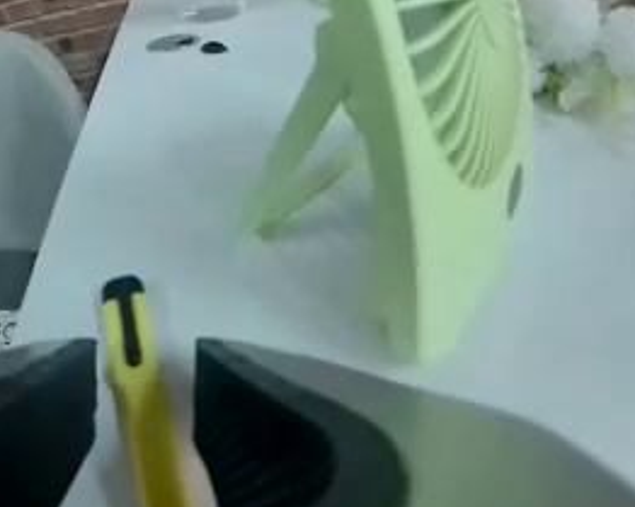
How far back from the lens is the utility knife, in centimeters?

10.4

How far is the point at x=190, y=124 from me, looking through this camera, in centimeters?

21.3

